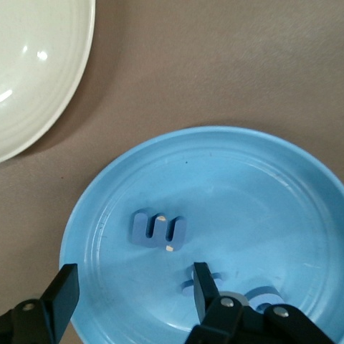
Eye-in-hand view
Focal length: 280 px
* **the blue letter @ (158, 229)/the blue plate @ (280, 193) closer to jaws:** the blue letter
